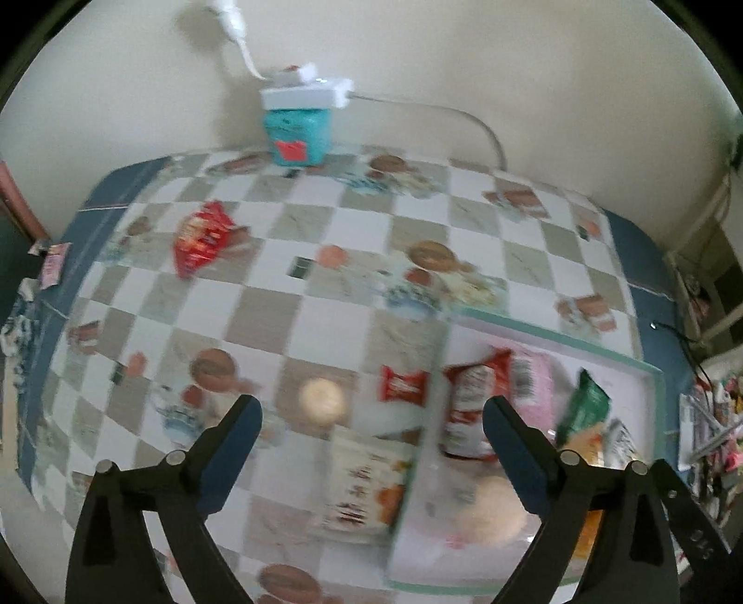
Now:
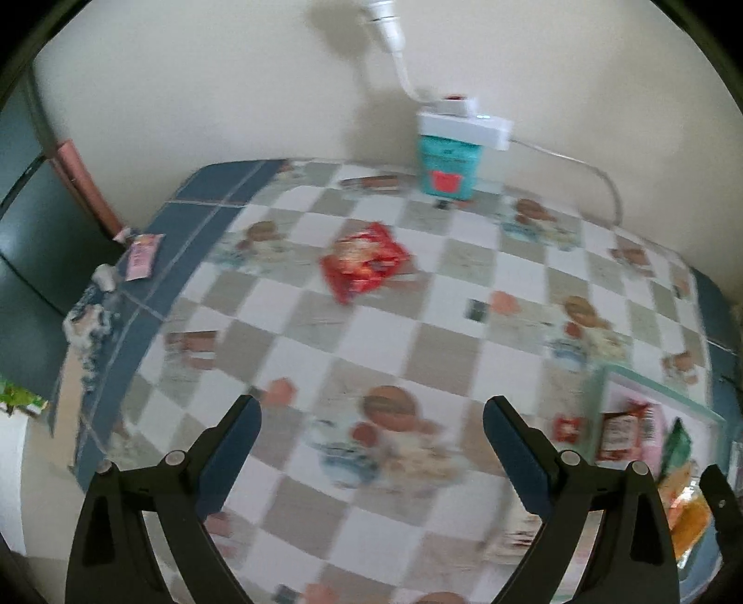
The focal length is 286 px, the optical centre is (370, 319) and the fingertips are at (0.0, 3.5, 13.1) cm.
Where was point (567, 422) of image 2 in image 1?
[400, 377]
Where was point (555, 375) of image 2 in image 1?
[389, 326]
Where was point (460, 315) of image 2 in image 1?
[283, 274]
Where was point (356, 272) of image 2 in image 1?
[193, 249]
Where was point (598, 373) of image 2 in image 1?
[449, 321]
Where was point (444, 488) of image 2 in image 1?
[263, 449]
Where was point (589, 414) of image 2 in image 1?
[432, 367]
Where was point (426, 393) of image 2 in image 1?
[244, 353]
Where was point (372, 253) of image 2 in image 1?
[204, 228]
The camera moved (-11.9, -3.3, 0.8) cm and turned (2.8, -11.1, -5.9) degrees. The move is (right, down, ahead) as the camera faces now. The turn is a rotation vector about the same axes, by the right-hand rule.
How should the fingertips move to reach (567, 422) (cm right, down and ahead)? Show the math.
Match in image 1: (400, 377)
Lens distortion: too large to triangulate
Estimated depth ≈ 20.1 cm
Right of the camera ≈ 17.8 cm
Down from the camera ≈ 9.3 cm
Offset = (right, down, depth) − fingertips = (17.8, 9.3, 20.1) − (0.0, 3.5, 13.1) = (17.8, 5.8, 7.0) cm
Between the fingers? no
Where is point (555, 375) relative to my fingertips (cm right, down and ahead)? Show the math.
Match in image 1: (389, 326)
Lens distortion: too large to triangulate
Estimated depth ≈ 23.6 cm
Right of the camera ≈ 18.3 cm
Down from the camera ≈ 5.5 cm
Offset = (right, down, depth) − fingertips = (18.3, 5.5, 23.6) − (0.0, 3.5, 13.1) = (18.3, 2.0, 10.5) cm
Between the fingers? no
